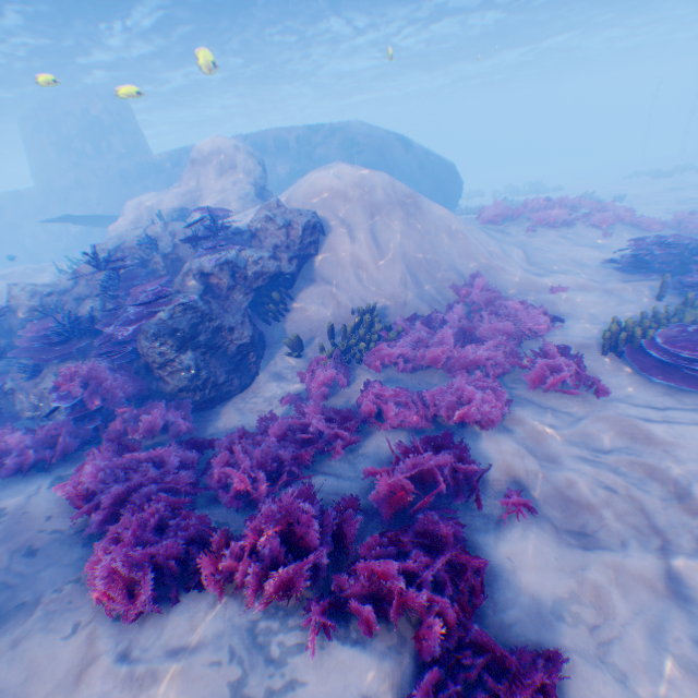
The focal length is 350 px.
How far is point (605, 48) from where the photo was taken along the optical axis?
4038 centimetres

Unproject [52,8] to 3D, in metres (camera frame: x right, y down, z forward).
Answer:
(-14.09, -16.22, 16.61)

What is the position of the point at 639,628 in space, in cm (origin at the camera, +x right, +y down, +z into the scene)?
(255, 246, 307)

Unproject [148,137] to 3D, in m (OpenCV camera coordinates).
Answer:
(-29.89, -31.52, 52.12)

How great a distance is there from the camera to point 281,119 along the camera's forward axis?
53531 mm

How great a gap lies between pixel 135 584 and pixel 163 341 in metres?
4.10

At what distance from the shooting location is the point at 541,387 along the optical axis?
6.30 m

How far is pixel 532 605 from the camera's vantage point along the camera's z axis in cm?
329

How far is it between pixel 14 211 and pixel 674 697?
1411 inches

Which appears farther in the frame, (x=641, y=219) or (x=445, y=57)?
(x=445, y=57)

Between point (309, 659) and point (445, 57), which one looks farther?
point (445, 57)

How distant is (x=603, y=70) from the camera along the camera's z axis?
53562 mm

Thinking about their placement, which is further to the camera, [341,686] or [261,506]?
[261,506]

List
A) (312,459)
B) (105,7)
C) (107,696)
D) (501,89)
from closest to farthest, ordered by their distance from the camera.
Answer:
(107,696)
(312,459)
(105,7)
(501,89)

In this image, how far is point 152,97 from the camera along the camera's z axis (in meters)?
32.8

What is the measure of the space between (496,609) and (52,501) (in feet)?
17.7

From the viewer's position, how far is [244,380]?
25.0 feet

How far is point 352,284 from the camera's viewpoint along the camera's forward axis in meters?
8.88

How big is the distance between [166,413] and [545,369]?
6782 millimetres

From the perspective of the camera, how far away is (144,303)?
6230mm

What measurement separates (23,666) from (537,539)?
485cm

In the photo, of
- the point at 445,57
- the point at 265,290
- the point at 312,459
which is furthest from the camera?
the point at 445,57

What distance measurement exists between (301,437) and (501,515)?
9.45 feet
